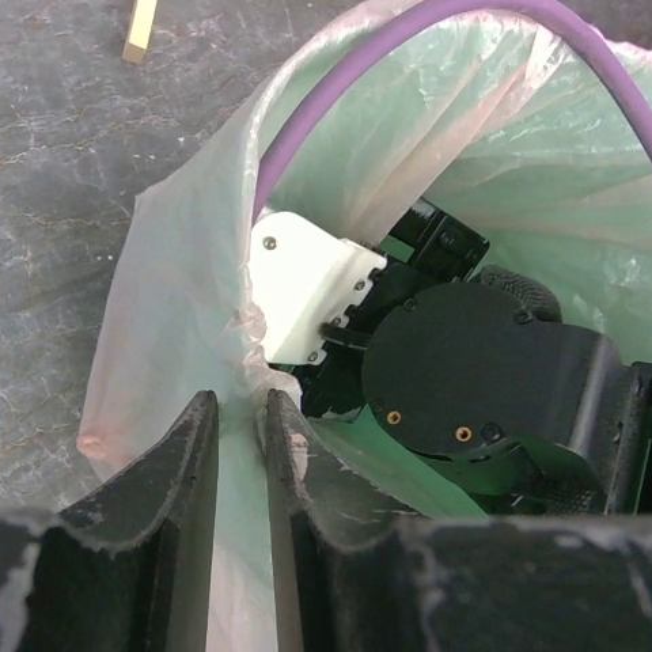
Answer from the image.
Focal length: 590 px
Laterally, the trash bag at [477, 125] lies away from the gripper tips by 9 centimeters right.
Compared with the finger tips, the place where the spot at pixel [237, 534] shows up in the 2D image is lower.
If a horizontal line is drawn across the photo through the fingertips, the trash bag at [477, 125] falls above it.
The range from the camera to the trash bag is 21 centimeters.
